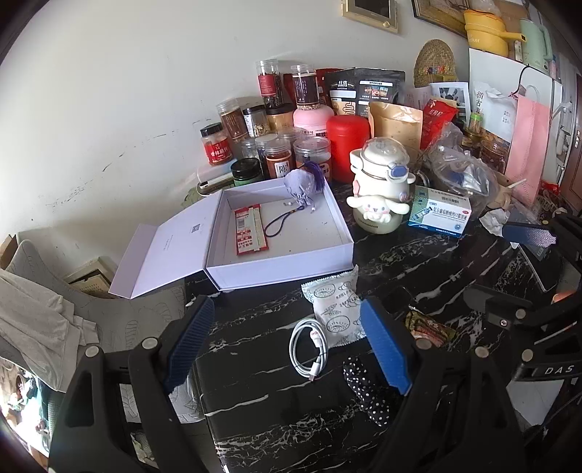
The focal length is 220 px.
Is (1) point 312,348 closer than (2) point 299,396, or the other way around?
(2) point 299,396

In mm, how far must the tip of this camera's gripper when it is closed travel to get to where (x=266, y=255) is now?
271

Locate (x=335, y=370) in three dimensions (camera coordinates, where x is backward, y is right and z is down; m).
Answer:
(-0.244, 0.060, 0.173)

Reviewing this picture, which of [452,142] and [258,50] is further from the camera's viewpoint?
[258,50]

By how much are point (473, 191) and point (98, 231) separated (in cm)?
105.7

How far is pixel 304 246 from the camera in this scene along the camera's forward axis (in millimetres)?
403

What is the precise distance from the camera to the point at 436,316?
263 mm

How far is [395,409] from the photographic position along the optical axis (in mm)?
176

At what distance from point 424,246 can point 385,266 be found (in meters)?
0.095

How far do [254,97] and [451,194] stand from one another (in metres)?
0.552

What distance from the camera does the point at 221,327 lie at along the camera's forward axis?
0.311 metres

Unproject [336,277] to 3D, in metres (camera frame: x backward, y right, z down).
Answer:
(-0.304, 0.067, 0.060)

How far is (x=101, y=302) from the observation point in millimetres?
620

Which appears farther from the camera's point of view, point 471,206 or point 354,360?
point 471,206

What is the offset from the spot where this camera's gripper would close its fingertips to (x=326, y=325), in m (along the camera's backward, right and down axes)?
(-0.129, 0.048, 0.078)

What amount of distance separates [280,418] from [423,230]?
16.02 inches

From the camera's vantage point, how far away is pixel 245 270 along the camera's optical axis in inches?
13.00

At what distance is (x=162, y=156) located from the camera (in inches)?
21.54

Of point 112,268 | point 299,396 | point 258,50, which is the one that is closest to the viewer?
point 299,396

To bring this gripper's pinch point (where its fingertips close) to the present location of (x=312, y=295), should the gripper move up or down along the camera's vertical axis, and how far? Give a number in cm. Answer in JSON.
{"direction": "down", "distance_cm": 4.7}

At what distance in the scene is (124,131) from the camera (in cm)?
45.4

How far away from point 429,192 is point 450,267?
0.146m

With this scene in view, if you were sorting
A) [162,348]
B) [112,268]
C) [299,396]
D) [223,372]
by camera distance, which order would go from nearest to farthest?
1. [162,348]
2. [299,396]
3. [223,372]
4. [112,268]

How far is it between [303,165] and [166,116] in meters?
0.407

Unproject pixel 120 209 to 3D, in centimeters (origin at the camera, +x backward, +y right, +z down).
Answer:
(-57.9, -54.5, -8.0)

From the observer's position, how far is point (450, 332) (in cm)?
23.4

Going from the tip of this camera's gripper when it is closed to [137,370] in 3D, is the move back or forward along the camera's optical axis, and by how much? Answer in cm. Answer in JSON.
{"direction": "back", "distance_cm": 7.8}
